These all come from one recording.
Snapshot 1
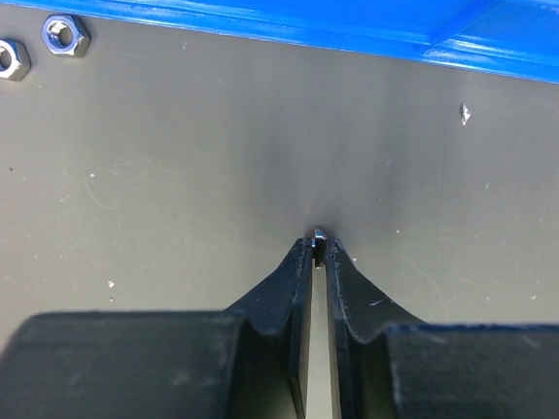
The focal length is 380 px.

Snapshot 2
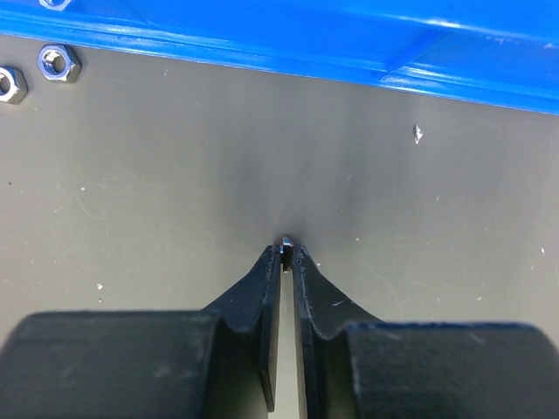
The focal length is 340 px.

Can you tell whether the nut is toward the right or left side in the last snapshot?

Left

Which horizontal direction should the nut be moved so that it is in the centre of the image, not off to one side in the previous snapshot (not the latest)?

Right

